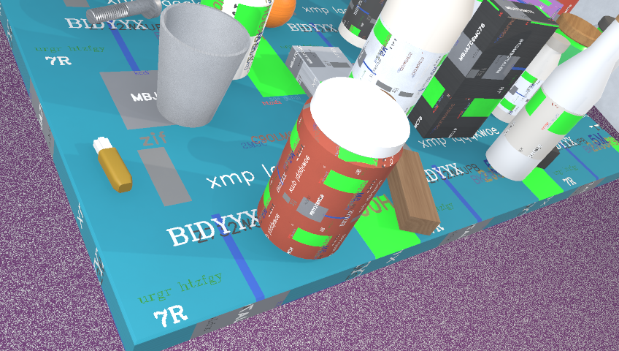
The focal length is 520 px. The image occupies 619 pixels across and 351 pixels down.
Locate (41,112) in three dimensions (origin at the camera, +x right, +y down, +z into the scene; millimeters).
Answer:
(-242, -57, 465)

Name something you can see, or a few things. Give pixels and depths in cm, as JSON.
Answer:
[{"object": "cup", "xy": [193, 69], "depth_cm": 45.1}, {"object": "jar", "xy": [331, 167], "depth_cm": 37.0}, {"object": "plug", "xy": [113, 165], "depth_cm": 42.4}, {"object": "bolt", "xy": [125, 11], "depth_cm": 57.3}]

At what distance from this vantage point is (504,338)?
5.620ft

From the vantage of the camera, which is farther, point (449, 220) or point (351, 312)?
point (351, 312)

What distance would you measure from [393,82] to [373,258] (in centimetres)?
16.9

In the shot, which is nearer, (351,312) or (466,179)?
(466,179)

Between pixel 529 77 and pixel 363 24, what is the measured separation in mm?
244

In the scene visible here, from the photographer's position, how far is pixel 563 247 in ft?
7.216

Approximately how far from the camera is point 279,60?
25.86 inches

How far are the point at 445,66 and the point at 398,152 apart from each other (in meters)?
0.269

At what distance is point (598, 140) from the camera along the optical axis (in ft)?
2.793

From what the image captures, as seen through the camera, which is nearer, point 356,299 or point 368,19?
point 368,19

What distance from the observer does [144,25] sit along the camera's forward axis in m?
0.600

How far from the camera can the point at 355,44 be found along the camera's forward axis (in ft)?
2.493

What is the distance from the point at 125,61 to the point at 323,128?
28.4 centimetres

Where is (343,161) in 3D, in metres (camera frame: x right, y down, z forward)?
(0.024, -0.010, 0.364)

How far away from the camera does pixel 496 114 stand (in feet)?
2.522

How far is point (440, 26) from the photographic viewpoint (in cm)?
45.5
